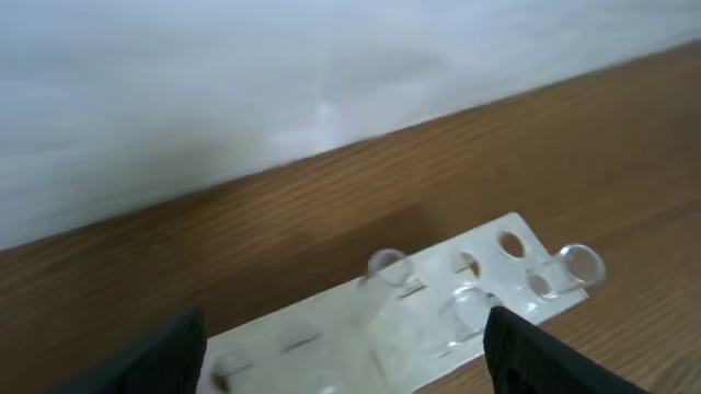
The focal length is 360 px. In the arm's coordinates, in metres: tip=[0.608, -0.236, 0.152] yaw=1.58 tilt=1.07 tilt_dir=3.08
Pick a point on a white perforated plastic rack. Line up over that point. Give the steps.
White perforated plastic rack: pixel (378, 335)
Where the gripper would land: (332, 366)
Offset right in the picture: about 0.019 m
Offset up in the picture: about 0.013 m
Picture right, in the arm's axes = (cos(yaw), sin(yaw)) = (cos(1.58), sin(1.58)) = (-0.009, 1.000)
Picture up, in the arm's axes = (-sin(yaw), cos(yaw)) = (-1.000, -0.009)
Move = offset right * picture right + offset up * picture up = 0.019 * (-0.009, 1.000) + 0.013 * (-1.000, -0.009) = (-0.013, 0.019) m
New position = tip + move = (0.608, -0.236) + (-0.013, 0.019) = (0.595, -0.217) m
Length of the move = sqrt((-0.013)^2 + 0.019^2) = 0.023 m
Lined up already (within 0.02 m)? 0.023 >= 0.02, so no
